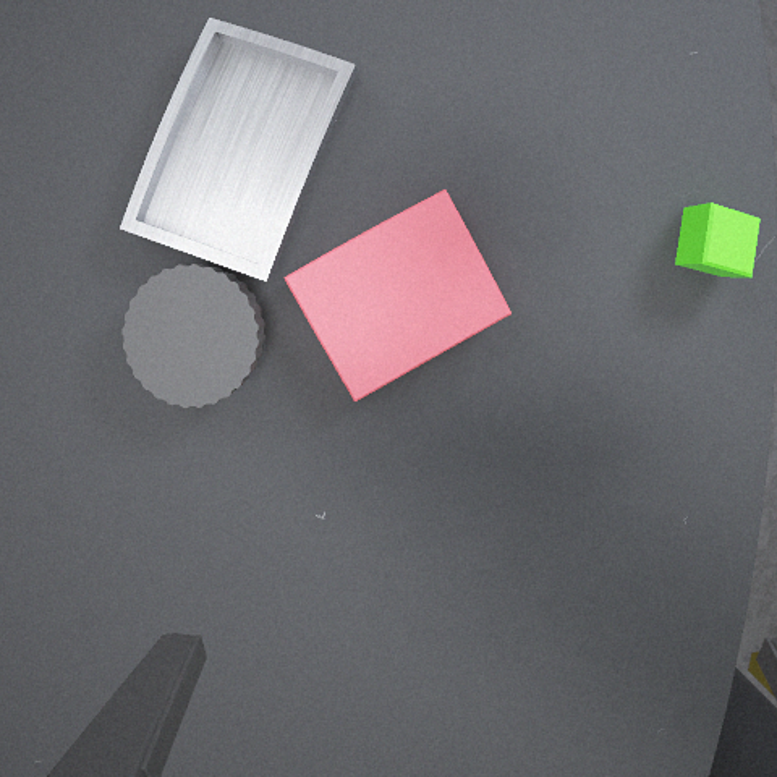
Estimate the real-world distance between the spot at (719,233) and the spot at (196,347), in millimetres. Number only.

210

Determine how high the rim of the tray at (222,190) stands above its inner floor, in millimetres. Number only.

10

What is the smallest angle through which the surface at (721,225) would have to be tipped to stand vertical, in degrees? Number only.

89

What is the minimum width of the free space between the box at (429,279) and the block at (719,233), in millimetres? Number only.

80

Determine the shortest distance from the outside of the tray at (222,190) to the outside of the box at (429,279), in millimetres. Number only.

6

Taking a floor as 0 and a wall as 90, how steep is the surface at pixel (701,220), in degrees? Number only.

88

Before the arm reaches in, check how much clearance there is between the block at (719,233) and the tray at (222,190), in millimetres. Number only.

150

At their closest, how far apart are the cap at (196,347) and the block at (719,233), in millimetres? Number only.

175

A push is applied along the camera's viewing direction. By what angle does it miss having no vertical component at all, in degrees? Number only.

80

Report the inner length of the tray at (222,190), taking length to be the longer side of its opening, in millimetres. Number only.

79

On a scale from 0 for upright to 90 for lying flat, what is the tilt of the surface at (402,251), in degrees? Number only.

90

